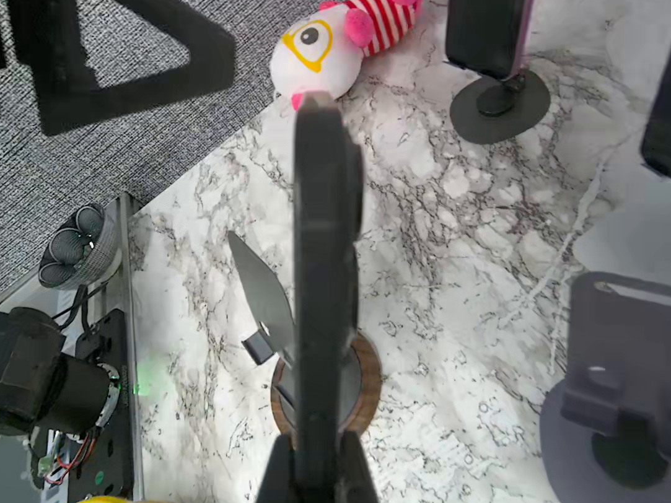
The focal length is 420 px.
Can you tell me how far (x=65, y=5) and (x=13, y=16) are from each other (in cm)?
1.9

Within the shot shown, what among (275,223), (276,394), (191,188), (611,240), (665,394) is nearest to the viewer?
(665,394)

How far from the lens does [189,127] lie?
0.609 m

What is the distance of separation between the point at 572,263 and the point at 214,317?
1.047 feet

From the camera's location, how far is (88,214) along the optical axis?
53.7 cm

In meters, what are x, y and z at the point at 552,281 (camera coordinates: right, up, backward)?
(0.149, -0.018, -0.299)

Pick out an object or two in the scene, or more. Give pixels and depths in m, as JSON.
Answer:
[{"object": "empty wood-based stand", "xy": [367, 380], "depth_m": 0.315}]

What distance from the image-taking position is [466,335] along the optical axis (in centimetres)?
30.7

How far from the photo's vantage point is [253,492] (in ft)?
1.062

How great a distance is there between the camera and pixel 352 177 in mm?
61

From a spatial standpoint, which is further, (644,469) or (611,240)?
(611,240)

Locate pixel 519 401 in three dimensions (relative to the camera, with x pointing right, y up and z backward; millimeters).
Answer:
(114, -87, -275)

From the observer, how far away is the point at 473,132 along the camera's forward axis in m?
0.385

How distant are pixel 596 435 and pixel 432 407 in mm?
93

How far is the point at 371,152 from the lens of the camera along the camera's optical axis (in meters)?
0.433

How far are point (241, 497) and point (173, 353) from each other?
160mm

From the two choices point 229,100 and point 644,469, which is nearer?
point 644,469

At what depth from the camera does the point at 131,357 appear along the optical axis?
0.447 metres
